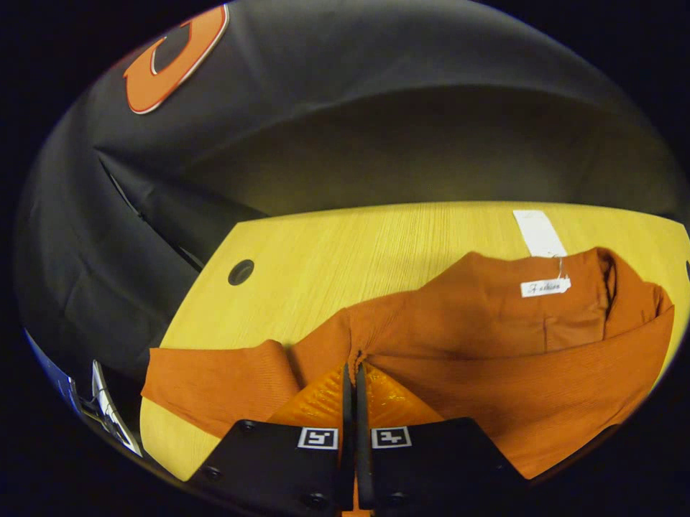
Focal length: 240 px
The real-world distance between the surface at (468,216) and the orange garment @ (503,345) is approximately 180 mm.
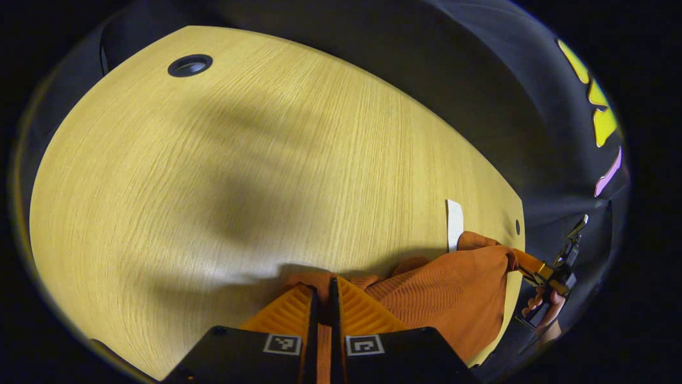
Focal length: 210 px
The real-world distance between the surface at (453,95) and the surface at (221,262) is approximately 355 mm.
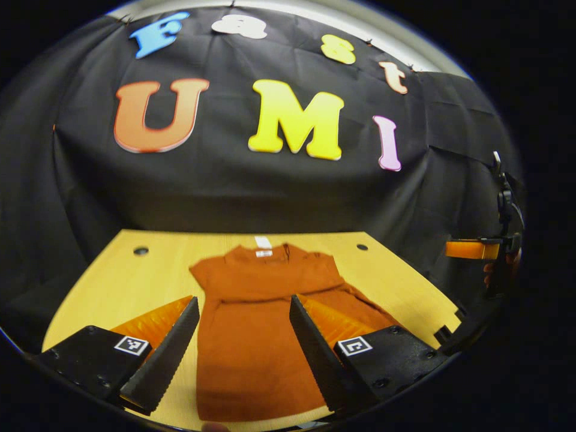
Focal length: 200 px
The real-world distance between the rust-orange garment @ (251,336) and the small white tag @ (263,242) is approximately 390 mm.
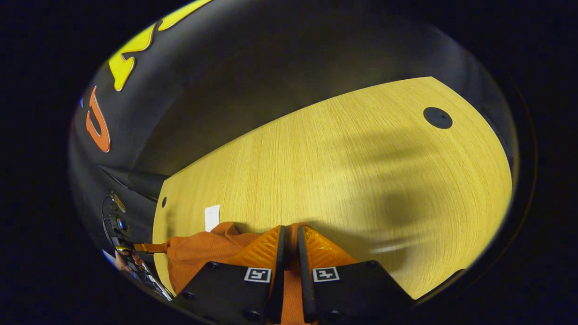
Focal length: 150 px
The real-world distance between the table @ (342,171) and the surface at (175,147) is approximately 407 mm.
